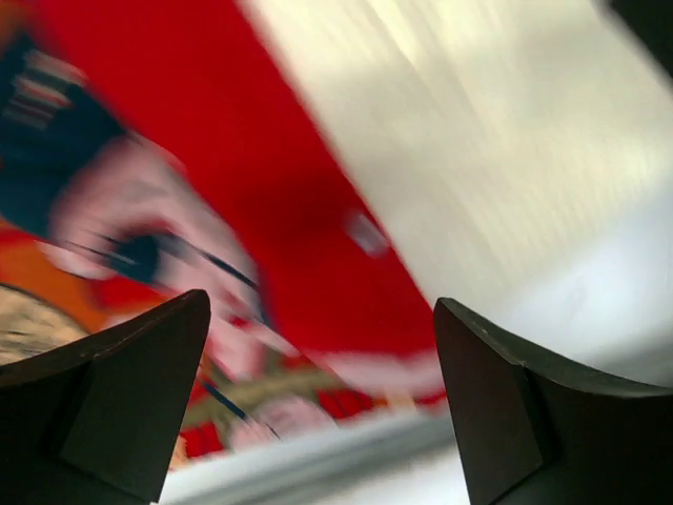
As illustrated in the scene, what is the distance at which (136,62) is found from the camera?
0.266 metres

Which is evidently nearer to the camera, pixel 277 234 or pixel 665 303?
pixel 277 234

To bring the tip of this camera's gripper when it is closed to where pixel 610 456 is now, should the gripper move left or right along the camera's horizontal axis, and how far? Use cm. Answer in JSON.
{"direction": "right", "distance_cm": 4.4}

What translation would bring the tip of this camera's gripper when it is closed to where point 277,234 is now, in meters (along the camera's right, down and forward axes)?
(-0.038, -0.033, 0.160)

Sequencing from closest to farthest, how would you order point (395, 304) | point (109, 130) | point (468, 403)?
point (468, 403) < point (109, 130) < point (395, 304)

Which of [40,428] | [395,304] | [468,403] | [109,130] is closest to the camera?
[40,428]

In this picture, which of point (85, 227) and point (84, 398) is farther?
point (85, 227)

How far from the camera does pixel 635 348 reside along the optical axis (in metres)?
0.408

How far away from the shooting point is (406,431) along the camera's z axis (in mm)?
386

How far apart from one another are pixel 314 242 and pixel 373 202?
0.054 m

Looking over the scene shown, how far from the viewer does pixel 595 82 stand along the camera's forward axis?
0.324 metres

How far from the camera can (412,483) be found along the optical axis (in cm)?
39.7

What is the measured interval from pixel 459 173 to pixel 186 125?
203 millimetres

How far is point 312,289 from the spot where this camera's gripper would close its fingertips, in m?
0.178

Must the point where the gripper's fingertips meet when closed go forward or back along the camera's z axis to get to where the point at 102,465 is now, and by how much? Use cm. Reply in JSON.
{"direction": "back", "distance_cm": 6.5}

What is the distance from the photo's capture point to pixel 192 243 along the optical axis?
0.300 meters

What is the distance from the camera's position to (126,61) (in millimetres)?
265

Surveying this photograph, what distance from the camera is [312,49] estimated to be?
0.284m

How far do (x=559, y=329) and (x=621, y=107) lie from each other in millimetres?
198

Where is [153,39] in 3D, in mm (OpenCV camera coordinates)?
(-119, -140, 265)

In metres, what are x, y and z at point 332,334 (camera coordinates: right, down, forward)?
(-0.003, 0.064, 0.339)

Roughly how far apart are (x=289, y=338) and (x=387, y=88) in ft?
0.674

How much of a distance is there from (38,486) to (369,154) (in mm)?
273

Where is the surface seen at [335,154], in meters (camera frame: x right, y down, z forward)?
(0.000, -0.074, 0.301)

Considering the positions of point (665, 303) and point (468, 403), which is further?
point (665, 303)

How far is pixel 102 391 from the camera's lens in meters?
0.085

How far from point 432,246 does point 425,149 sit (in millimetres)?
78
